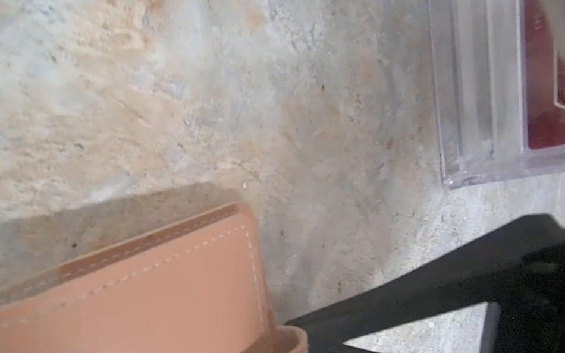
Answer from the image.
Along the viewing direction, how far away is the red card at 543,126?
~213 millimetres

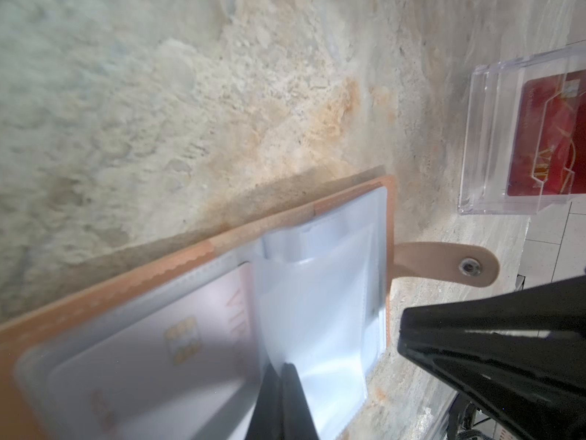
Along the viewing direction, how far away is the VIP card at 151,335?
~61 millimetres

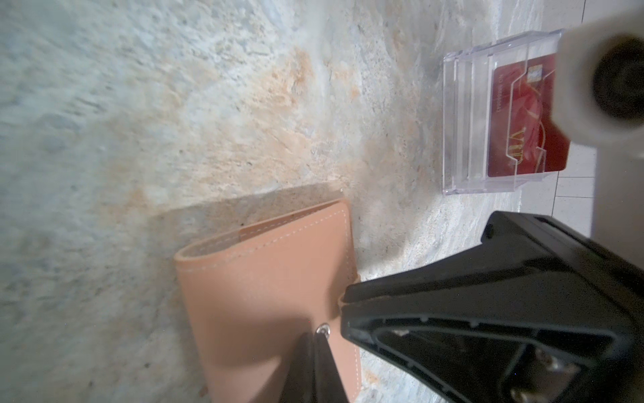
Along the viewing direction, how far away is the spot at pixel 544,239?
~93 millimetres

